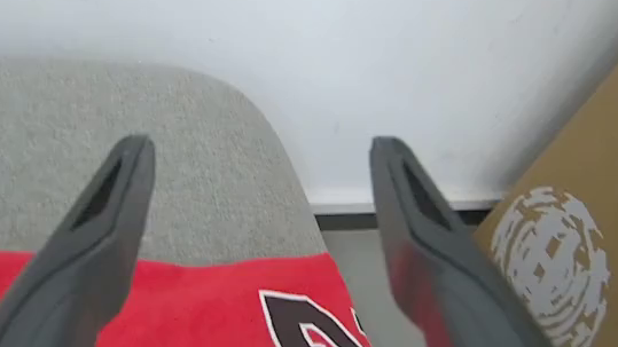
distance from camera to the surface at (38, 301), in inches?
About 2.9 in.
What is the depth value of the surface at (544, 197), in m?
I'd say 0.717 m.
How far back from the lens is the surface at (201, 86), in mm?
429 mm, roughly.
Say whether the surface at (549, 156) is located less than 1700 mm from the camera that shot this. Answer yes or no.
Yes.
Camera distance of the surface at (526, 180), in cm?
74.1 cm, roughly.
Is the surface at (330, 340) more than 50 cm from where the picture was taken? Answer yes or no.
No.
